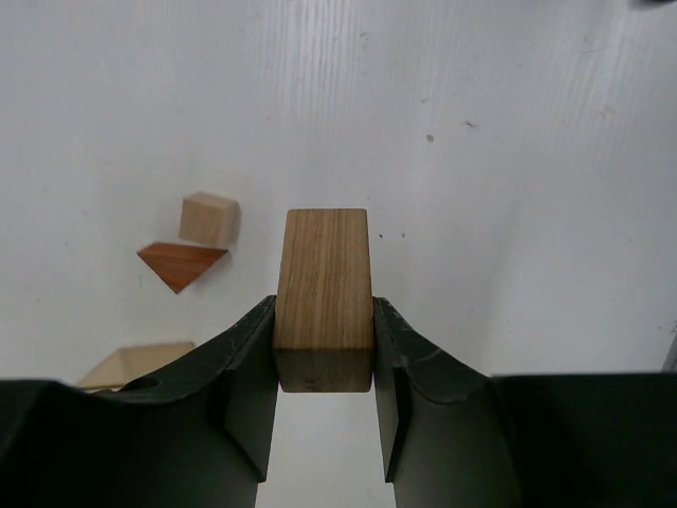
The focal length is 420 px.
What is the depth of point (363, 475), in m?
0.384
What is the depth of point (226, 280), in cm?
33.0
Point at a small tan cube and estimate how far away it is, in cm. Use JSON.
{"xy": [207, 214], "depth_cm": 28.3}
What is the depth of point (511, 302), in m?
0.315
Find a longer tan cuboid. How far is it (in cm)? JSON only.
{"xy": [323, 339], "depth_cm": 11.7}
